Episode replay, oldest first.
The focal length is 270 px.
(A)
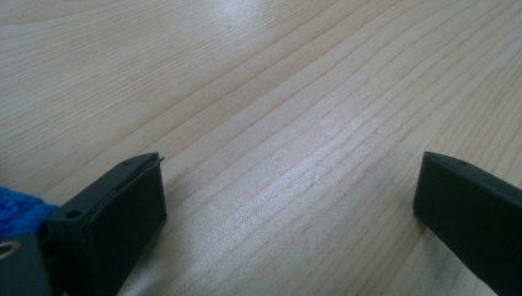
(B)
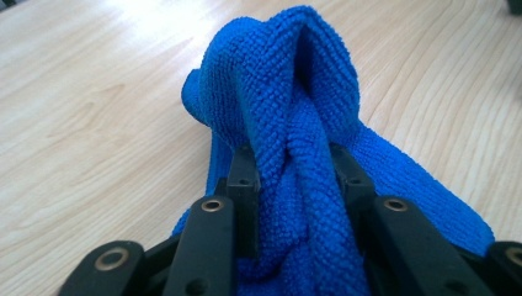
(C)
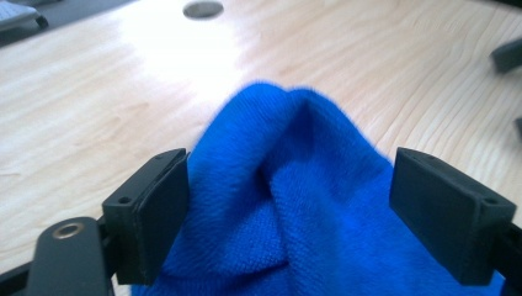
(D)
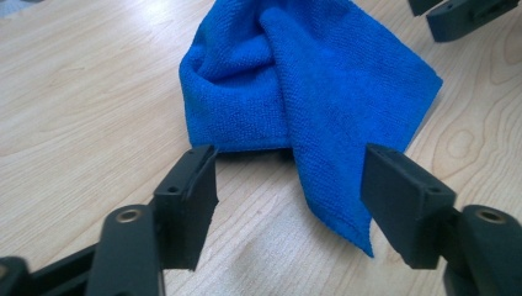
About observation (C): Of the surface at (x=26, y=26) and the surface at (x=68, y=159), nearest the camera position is the surface at (x=68, y=159).
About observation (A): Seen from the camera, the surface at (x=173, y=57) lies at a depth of 5.2 inches.
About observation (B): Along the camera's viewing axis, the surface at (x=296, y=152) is 3.5 inches out.
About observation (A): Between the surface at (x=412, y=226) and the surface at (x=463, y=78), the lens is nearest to the surface at (x=412, y=226).
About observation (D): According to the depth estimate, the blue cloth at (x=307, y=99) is 5.6 inches from the camera.
